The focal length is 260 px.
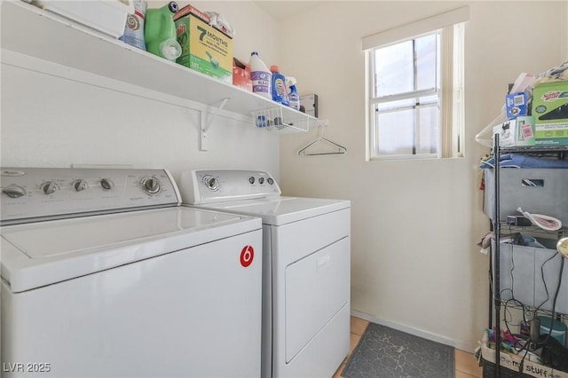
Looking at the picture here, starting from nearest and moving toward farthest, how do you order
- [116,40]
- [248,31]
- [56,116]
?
[116,40] < [56,116] < [248,31]

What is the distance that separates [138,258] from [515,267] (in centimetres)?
156

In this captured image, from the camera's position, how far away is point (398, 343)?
1757 millimetres

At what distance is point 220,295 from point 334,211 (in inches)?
31.2

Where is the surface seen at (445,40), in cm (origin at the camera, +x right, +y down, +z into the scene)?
(109, -100, 173)

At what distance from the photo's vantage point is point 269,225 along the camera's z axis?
1.02 m

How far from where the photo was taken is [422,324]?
1.82 meters

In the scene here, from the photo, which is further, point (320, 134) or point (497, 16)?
point (320, 134)

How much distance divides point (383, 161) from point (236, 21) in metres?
1.55

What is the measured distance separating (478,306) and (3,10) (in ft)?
8.42

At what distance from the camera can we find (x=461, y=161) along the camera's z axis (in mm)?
1644

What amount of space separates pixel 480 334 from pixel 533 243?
30.0 inches

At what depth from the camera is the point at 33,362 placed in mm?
465

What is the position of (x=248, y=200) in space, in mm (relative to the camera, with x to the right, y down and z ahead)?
(-219, 69, 1596)

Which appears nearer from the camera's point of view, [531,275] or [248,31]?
[531,275]

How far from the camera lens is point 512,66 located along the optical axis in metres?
1.51

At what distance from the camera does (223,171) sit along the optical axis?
1.55m

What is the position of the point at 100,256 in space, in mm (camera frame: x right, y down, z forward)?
(-392, 145, 546)

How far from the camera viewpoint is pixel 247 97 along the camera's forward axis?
152 centimetres

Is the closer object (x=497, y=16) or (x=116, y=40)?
(x=116, y=40)

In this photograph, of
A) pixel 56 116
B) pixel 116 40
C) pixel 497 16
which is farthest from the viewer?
pixel 497 16

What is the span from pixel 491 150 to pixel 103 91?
2085 millimetres

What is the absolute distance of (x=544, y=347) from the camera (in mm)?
1274
